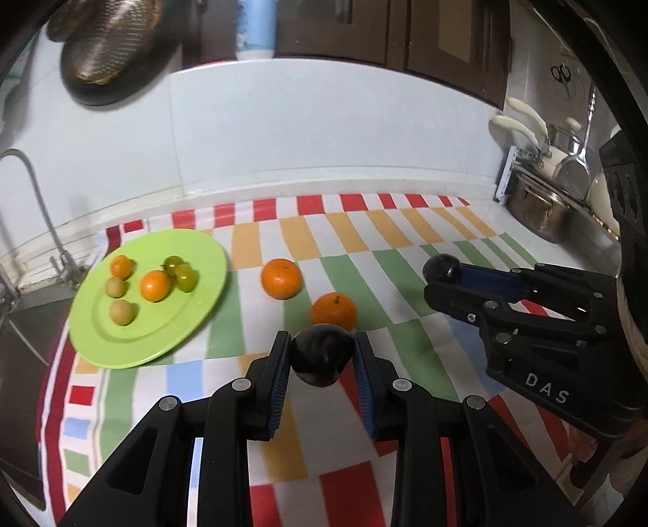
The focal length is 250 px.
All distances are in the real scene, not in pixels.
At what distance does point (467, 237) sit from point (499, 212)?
0.753 ft

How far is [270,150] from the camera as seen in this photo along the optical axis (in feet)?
1.132

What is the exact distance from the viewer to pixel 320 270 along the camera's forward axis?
0.286 metres

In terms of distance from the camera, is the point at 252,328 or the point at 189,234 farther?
the point at 189,234

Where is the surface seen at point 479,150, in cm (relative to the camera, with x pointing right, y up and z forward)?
(36.7, 29.0, 43.9)

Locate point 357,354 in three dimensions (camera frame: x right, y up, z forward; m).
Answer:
(0.015, -0.033, 0.099)

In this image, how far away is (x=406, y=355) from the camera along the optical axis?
204 millimetres

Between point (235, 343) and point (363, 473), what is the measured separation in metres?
0.151

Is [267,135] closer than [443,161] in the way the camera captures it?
Yes

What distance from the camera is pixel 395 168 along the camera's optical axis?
1.395 feet

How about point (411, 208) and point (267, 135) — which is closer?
point (267, 135)

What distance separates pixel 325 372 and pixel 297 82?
0.371 meters

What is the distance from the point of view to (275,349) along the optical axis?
0.326 feet

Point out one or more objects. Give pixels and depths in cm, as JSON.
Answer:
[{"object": "striped cloth", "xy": [405, 243], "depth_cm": 33.7}, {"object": "green plate", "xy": [122, 349], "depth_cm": 17.1}]

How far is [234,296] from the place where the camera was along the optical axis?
247 millimetres

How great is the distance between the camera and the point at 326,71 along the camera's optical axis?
27.9cm

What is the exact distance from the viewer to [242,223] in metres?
0.358

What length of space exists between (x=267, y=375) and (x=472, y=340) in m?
0.220
